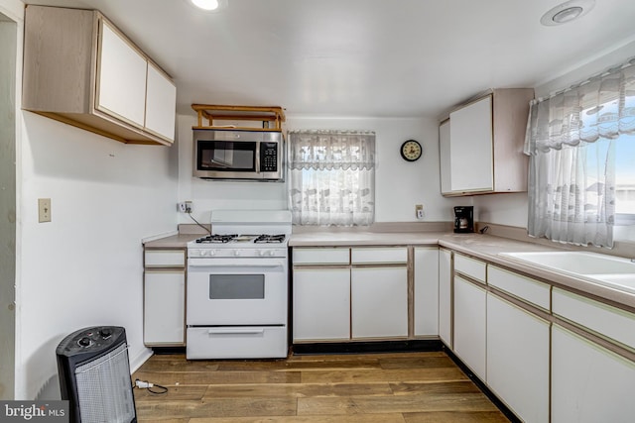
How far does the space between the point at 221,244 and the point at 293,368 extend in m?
1.08

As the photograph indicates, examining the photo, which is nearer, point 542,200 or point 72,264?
point 72,264

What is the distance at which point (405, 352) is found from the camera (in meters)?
2.20

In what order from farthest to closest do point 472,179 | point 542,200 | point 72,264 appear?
1. point 472,179
2. point 542,200
3. point 72,264

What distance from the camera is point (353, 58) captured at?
5.35 feet

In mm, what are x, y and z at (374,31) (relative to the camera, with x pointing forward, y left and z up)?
(1368, -293, 929)

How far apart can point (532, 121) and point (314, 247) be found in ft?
6.10

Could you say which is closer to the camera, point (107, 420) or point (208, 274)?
point (107, 420)

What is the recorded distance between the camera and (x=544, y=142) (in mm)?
1825

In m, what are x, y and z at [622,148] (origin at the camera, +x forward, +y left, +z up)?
(1.46, -1.67, 0.35)

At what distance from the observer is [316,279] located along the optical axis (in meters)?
2.15

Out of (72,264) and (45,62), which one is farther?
(72,264)

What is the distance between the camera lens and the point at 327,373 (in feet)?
6.30

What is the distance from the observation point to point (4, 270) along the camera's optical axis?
1.17m

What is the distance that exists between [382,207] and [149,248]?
2.13 m

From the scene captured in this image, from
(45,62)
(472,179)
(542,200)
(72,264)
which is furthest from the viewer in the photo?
(472,179)

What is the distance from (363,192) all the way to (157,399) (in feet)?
7.41

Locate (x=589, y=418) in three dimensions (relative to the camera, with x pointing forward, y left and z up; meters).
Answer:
(1.04, -1.06, -0.81)

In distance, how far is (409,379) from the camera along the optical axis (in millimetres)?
1848

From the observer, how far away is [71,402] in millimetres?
1173

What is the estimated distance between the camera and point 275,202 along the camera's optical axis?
8.88 ft

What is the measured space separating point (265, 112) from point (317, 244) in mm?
1312

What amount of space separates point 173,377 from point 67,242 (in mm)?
1149
